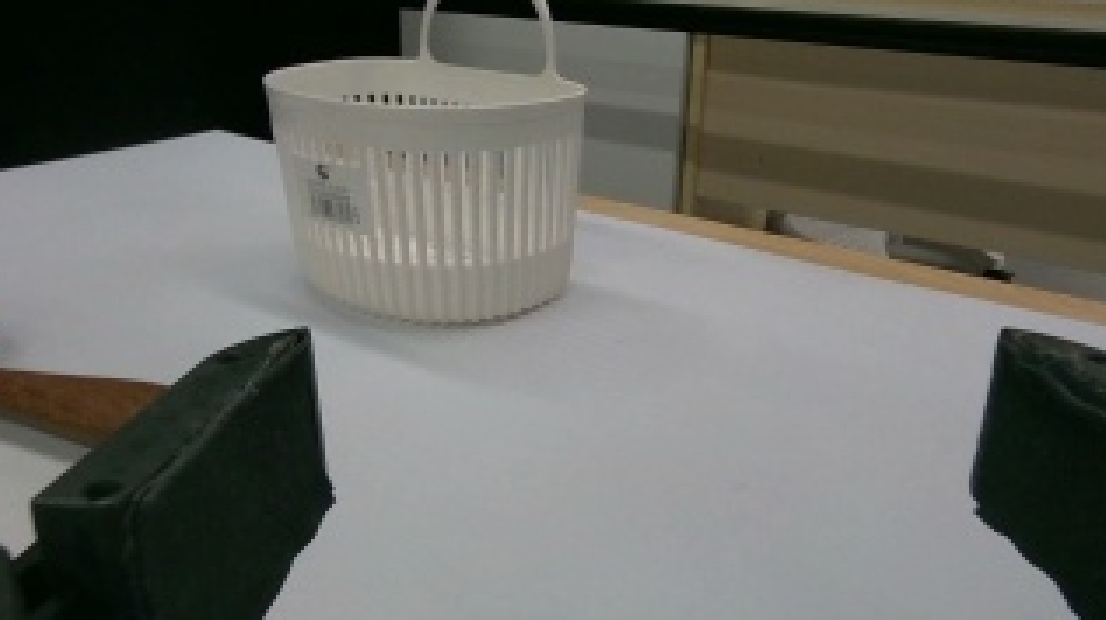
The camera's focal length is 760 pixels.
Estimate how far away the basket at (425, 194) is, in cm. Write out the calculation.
Real size ≈ 13.9 cm
Edge pixels: (285, 177), (584, 118)
Size in the image = sqrt((584 - 285)^2 + (177 - 118)^2) = 305 px
Depth = focal length * real size / size in the image = 760 * 13.9 / 305 = 34.6 cm
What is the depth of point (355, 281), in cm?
34.8
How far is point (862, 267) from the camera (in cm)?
49.9
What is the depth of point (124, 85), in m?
1.033
